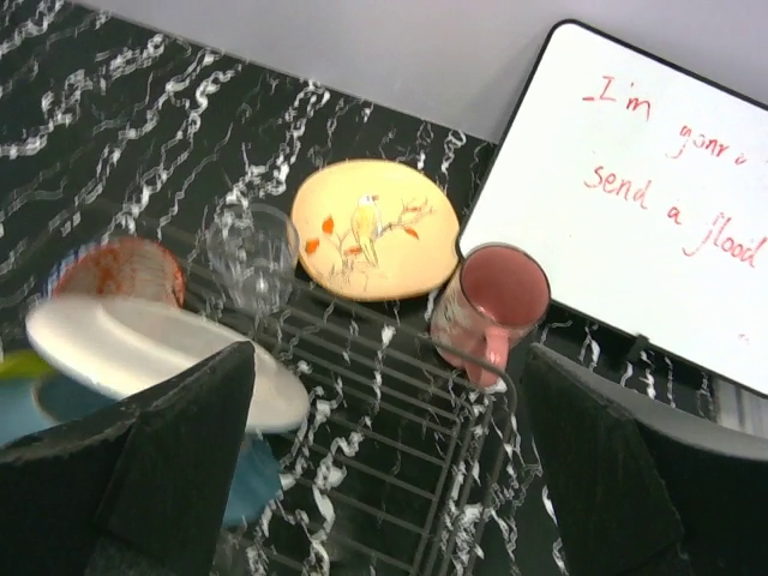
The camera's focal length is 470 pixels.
Based on the image, should the gripper go right or left to line up with the pink cup seen at (495,300)?
right
If the pink cup seen at (495,300) marks the destination, how far should the small red-patterned bowl seen at (132,267) travel left/right, up/down and forward/back as the camera sees it? (in mm) Count left and up and forward as positive.
[-331, -30, +50]
